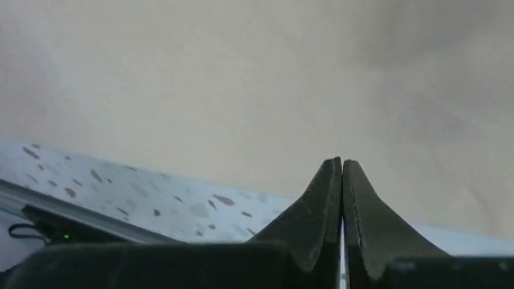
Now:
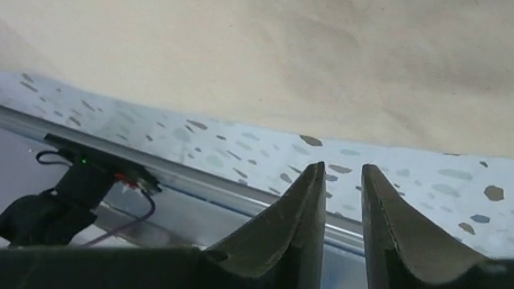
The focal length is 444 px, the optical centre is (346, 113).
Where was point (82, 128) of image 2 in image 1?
[75, 200]
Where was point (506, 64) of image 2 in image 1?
out of view
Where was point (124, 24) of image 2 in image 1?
[205, 94]
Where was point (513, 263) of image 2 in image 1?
on the gripper
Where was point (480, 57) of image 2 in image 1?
out of view
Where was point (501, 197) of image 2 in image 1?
out of view
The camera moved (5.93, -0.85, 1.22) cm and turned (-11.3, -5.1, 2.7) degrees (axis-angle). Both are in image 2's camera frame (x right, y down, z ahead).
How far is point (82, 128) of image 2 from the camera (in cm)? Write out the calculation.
In image 1: (75, 200)
Lens distortion: small
Corrected for the turn = (75, 200) rotated by (11.3, 5.1, -2.7) degrees = (133, 120)
Disparity in x = 133 - 82 = 51 px
Pixels from centre = 133 - 346 = -213 px
Depth = (focal length · move right - pixels from centre · move ahead) / disparity = (444 · 5.93 - (-213) · 1.22) / 51 = (2632.92 - (-259.86)) / 51 = 2892.78 / 51 = 56.7 cm
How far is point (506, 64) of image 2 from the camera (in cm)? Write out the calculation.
In image 1: out of view, so can't triangulate
Depth ≈ 17.4 cm
